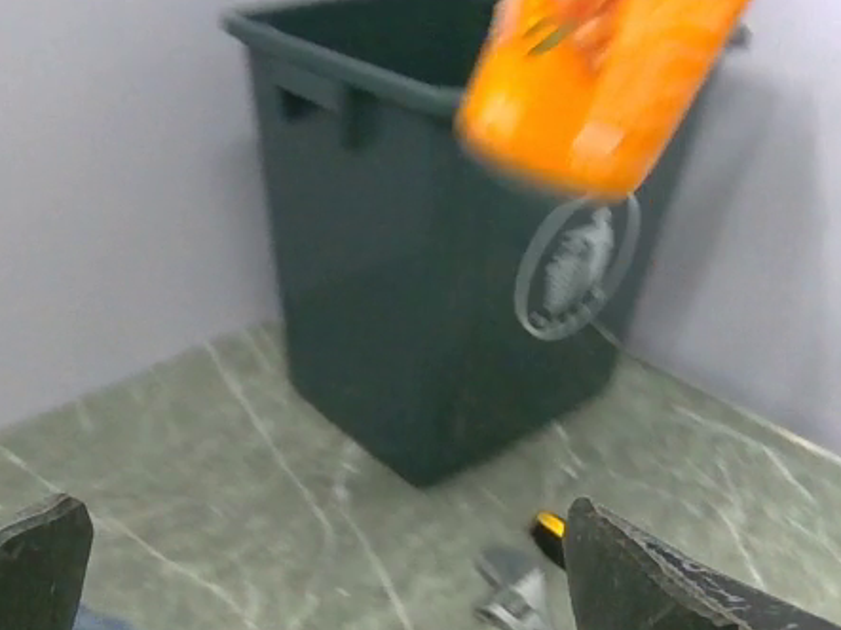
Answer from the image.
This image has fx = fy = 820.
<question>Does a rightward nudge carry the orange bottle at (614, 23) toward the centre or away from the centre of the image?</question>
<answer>away from the centre</answer>
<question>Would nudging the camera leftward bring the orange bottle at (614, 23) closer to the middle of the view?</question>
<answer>no</answer>
